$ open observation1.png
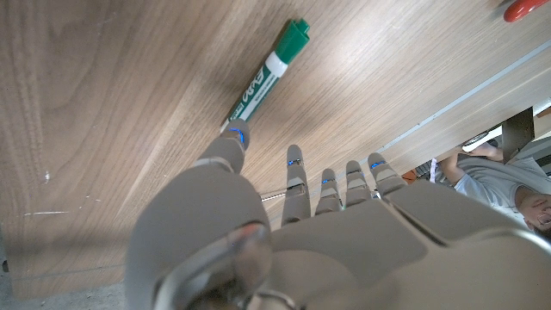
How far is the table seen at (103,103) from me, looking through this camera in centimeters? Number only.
15.3
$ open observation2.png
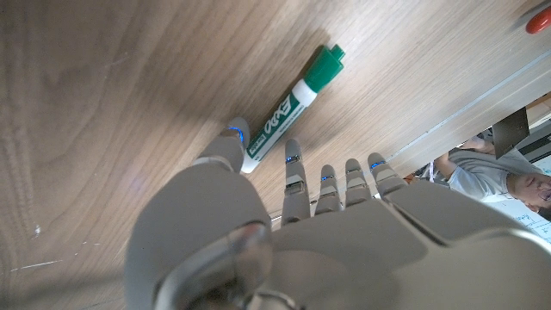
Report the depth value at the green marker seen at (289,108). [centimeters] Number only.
14.2
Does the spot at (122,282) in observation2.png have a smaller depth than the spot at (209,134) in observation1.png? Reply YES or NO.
NO
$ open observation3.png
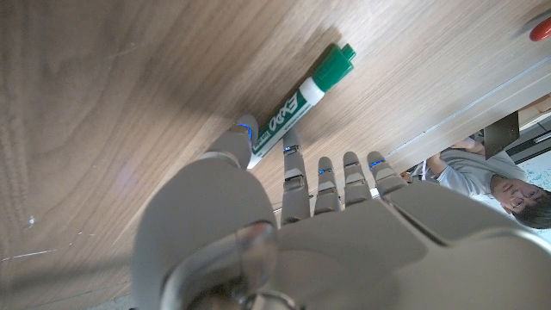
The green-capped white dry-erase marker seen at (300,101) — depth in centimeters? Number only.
13.8
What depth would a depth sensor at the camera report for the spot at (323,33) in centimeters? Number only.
11.6
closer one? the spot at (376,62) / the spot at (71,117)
spot at (71,117)
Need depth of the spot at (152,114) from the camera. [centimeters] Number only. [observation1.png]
17.3
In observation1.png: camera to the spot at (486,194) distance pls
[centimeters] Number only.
115.2
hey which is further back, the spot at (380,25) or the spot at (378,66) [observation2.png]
spot at (378,66)
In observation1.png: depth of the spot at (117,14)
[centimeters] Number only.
11.3
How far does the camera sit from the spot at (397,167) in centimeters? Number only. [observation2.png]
45.3
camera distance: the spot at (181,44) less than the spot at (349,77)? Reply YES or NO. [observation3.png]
YES
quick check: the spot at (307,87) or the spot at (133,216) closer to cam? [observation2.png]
spot at (307,87)
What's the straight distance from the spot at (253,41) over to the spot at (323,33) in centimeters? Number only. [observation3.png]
4.4
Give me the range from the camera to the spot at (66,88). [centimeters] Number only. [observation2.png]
9.4
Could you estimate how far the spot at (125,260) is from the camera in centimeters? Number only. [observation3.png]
33.7
